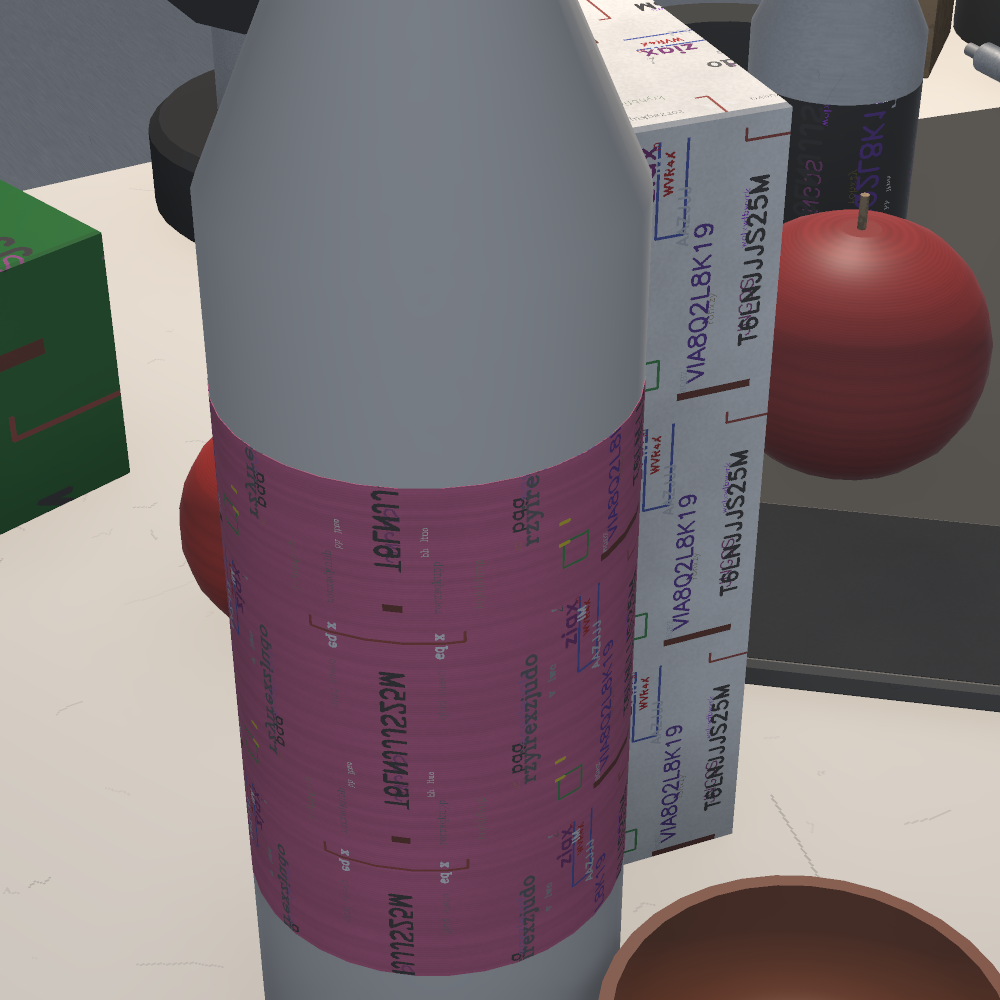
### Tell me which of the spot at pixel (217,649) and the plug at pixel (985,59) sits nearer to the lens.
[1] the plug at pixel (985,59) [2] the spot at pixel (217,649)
2

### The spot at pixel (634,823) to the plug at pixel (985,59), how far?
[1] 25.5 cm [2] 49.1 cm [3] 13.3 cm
2

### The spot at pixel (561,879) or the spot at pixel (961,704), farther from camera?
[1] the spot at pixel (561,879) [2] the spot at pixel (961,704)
2

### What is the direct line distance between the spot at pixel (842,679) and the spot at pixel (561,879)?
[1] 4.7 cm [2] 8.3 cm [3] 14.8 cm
3

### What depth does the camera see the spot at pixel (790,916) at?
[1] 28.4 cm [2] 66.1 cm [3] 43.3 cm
3

